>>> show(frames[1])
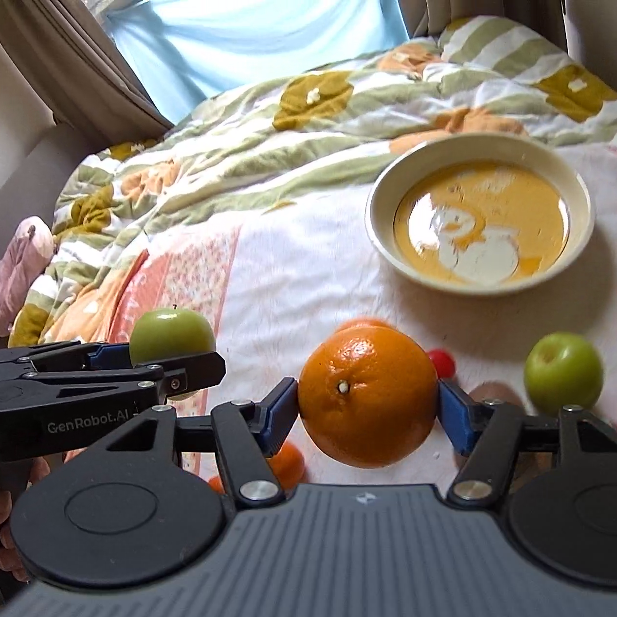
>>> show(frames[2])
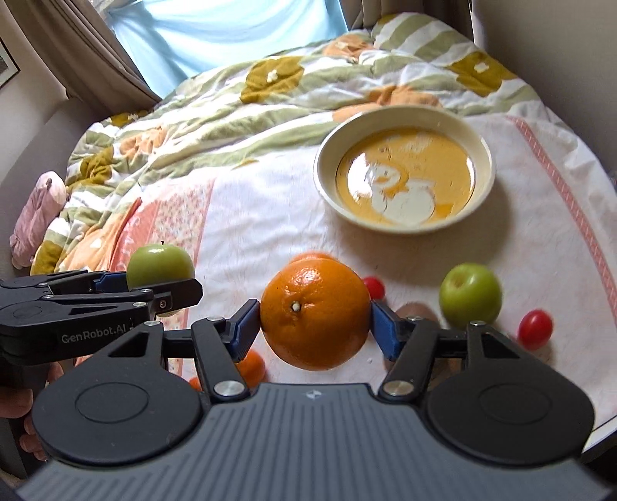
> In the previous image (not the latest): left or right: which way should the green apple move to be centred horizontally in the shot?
left
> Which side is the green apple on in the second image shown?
right
